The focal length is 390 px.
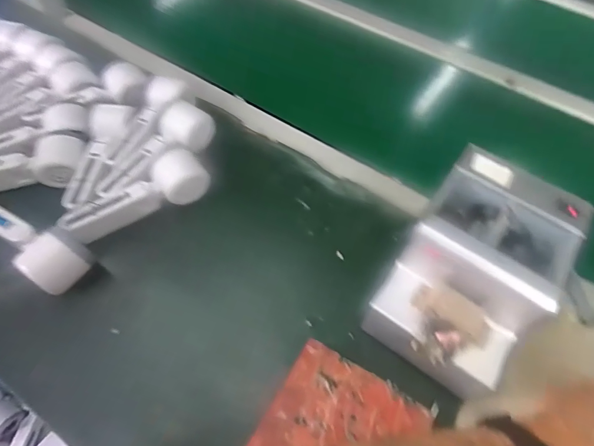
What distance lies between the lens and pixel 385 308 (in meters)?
0.37

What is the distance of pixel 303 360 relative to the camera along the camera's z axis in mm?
382

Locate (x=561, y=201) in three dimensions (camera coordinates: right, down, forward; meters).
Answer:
(0.240, -0.020, 0.343)

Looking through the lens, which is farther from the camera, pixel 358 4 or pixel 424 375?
pixel 358 4

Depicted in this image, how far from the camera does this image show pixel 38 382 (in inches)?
16.88

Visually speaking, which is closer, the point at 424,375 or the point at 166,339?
the point at 424,375

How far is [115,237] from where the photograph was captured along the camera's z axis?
47.2 cm

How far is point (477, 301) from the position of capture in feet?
1.18

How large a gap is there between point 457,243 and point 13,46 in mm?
661

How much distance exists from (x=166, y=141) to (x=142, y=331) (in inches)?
9.22

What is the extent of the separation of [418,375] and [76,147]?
0.49 meters

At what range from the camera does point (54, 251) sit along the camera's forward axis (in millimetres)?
421

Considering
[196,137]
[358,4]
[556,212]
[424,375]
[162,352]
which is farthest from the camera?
[358,4]

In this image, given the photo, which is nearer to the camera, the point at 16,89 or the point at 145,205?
the point at 145,205

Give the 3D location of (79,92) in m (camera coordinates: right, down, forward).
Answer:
(-0.299, -0.182, 0.542)

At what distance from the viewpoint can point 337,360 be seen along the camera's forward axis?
38.3 centimetres

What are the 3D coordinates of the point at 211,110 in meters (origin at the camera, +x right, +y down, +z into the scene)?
(-0.129, -0.172, 0.588)

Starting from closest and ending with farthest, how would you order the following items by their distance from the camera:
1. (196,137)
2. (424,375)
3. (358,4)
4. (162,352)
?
1. (424,375)
2. (162,352)
3. (196,137)
4. (358,4)

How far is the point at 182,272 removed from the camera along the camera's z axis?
0.49 meters

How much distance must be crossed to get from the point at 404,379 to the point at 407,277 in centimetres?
11.5

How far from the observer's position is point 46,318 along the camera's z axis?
17.55 inches

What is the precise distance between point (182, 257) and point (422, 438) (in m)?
0.33

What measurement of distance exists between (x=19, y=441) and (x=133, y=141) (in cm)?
70.3
